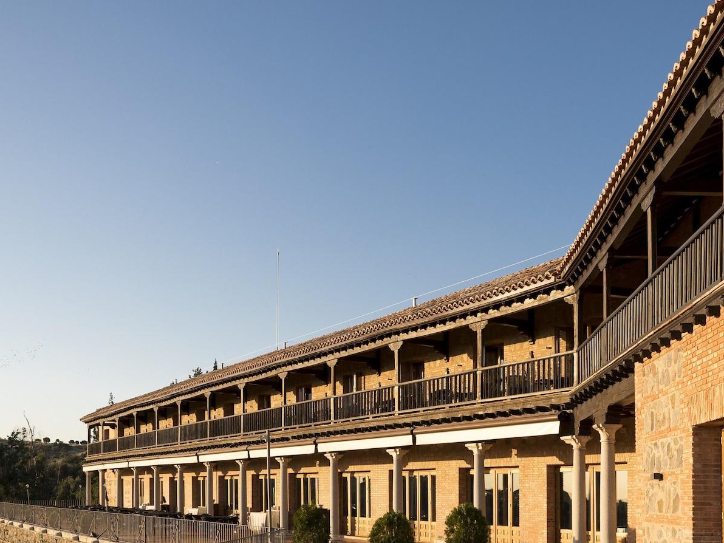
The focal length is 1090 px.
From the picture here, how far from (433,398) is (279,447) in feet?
35.3

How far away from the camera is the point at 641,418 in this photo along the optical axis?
15.6 meters

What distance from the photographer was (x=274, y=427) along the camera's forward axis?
1518 inches

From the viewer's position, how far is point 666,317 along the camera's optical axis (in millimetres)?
13697

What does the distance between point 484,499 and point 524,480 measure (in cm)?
152

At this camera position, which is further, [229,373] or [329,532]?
[229,373]

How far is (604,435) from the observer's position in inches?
750

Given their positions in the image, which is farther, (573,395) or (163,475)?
(163,475)

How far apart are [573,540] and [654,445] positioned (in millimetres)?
8858

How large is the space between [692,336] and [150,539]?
1741 cm

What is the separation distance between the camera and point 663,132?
44.7ft

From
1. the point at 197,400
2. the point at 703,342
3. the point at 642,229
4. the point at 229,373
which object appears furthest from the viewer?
the point at 197,400

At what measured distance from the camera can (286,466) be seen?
38931 millimetres

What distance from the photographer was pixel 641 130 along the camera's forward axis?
14.2 meters

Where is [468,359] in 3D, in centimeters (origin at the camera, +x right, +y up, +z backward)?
(292, -240, -2972)

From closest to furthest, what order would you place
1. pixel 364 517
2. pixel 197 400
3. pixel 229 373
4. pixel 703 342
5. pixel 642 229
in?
pixel 703 342
pixel 642 229
pixel 364 517
pixel 229 373
pixel 197 400

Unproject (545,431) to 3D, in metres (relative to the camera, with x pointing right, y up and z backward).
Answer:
(3.84, -3.35, -22.57)

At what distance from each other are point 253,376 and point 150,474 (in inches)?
779

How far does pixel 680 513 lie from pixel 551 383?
975 centimetres

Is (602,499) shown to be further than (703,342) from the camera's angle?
Yes

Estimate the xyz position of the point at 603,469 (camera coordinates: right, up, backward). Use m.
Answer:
(4.28, -3.52, -19.09)

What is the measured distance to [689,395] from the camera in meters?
12.7

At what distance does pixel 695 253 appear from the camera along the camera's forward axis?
12468 mm
